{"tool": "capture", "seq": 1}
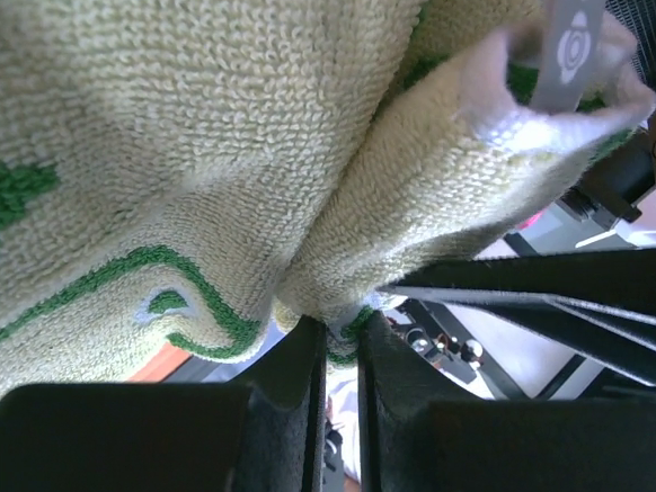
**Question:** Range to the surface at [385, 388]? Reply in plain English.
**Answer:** Looking through the camera, the surface at [385, 388] is about 7.2 centimeters away.

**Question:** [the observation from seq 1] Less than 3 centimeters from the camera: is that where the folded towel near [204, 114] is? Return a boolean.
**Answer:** false

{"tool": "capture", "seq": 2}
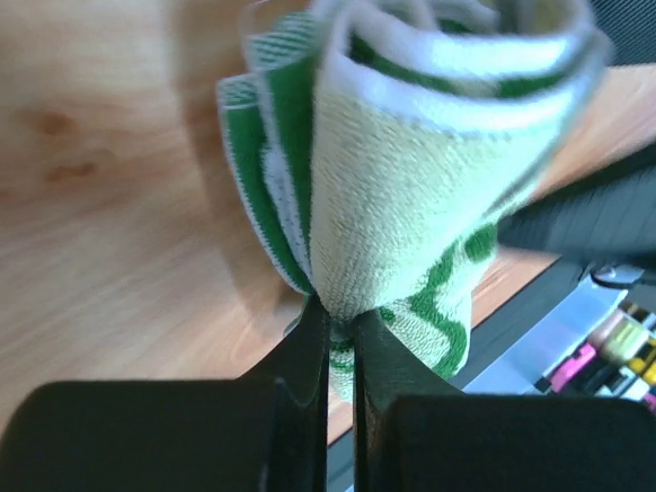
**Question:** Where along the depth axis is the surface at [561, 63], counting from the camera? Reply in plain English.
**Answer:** The z-distance from the camera to the surface at [561, 63] is 8.4 centimeters.

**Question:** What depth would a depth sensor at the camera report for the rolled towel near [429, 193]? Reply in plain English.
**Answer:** Looking through the camera, the rolled towel near [429, 193] is about 9.1 centimeters away.

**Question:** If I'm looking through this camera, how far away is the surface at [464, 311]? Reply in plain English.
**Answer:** In camera coordinates, the surface at [464, 311] has a depth of 14.0 centimeters.

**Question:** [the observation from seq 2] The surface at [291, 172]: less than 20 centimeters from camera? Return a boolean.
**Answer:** true

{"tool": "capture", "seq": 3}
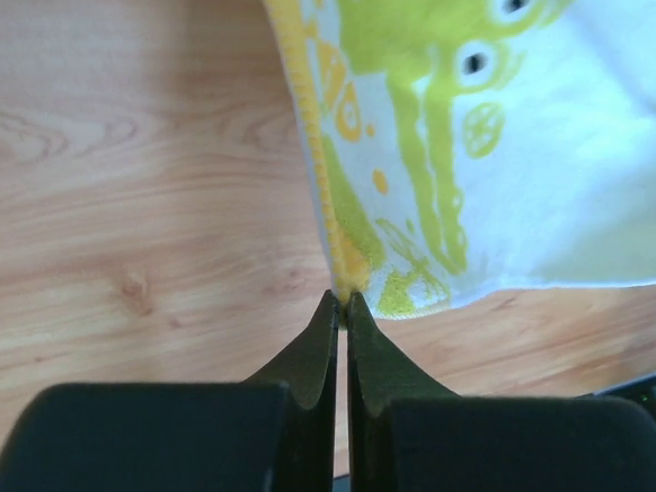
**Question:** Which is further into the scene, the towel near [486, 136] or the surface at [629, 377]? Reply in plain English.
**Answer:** Between the towel near [486, 136] and the surface at [629, 377], the object deeper in the scene is the surface at [629, 377].

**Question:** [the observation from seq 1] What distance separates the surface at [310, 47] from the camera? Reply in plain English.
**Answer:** The surface at [310, 47] is at a depth of 6.7 centimeters.

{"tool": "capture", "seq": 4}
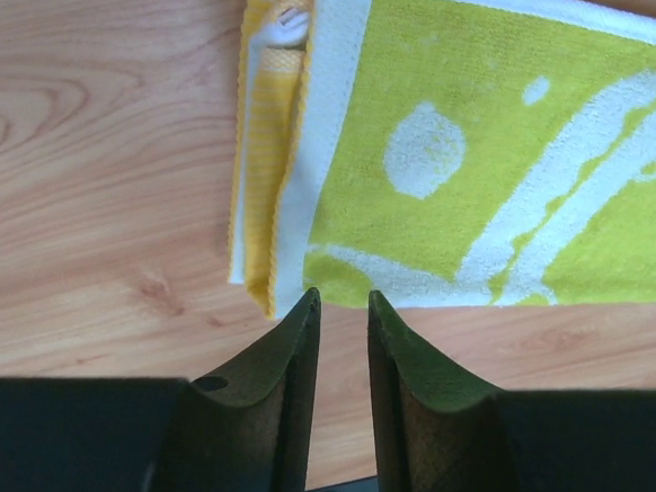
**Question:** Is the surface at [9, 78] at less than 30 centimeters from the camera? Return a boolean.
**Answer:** true

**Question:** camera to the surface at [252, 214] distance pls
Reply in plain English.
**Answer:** In camera coordinates, the surface at [252, 214] has a depth of 17.0 centimeters.

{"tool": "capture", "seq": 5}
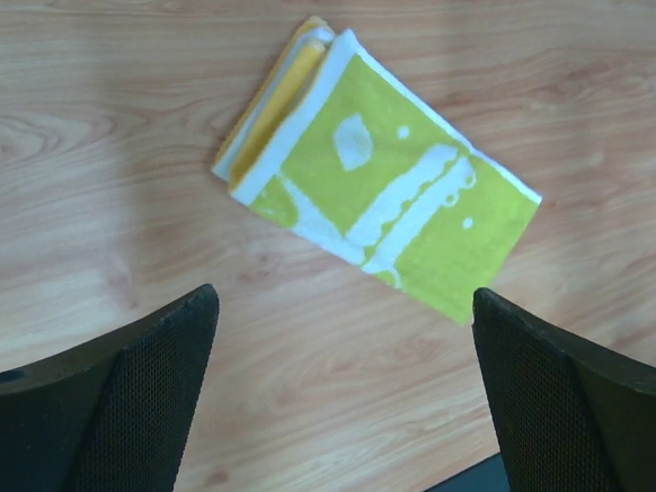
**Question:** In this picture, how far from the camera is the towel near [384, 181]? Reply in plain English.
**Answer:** The distance from the camera to the towel near [384, 181] is 31.6 centimeters.

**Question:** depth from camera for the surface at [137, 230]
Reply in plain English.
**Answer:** The depth of the surface at [137, 230] is 27.8 centimeters.

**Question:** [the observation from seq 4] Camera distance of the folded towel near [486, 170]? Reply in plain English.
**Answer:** Seen from the camera, the folded towel near [486, 170] lies at a depth of 16.7 centimeters.

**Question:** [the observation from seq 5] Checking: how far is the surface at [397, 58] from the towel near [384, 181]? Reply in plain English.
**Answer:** Straight-line distance, the surface at [397, 58] to the towel near [384, 181]: 8.9 centimeters.

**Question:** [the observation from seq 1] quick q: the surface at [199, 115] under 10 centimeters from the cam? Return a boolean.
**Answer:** true

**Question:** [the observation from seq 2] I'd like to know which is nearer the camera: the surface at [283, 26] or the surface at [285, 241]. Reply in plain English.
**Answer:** Of the surface at [283, 26] and the surface at [285, 241], the shallower in depth is the surface at [283, 26].

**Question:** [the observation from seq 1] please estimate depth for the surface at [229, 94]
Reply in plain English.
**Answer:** The camera depth at the surface at [229, 94] is 6.8 centimeters.

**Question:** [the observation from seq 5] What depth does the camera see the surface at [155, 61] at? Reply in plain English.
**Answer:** The range from the camera to the surface at [155, 61] is 25.8 centimeters.

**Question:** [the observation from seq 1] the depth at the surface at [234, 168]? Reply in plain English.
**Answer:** The surface at [234, 168] is at a depth of 8.3 centimeters.

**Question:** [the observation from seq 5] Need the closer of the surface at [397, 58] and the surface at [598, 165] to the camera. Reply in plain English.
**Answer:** Between the surface at [598, 165] and the surface at [397, 58], the nearer to the camera turns out to be the surface at [397, 58].

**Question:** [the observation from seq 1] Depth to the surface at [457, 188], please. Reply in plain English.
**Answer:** The surface at [457, 188] sits 6.9 centimeters from the camera.

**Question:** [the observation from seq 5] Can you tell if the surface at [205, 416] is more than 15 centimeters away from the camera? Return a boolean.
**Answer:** true

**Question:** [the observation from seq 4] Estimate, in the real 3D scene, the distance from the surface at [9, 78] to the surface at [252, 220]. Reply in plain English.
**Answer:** The real-world distance between the surface at [9, 78] and the surface at [252, 220] is approximately 8.8 centimeters.

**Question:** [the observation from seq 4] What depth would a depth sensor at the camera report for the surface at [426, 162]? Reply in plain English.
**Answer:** From the look of it, the surface at [426, 162] is 16.1 centimeters from the camera.

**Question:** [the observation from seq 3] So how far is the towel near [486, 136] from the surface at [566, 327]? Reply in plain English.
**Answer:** The towel near [486, 136] and the surface at [566, 327] sit about 26.5 centimeters from each other.

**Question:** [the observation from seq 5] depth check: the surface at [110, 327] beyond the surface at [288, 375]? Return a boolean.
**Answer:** false

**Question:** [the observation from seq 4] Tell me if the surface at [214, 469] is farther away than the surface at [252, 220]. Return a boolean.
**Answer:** false

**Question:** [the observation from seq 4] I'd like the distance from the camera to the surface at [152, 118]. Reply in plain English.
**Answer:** The estimated depth of the surface at [152, 118] from the camera is 15.2 centimeters.

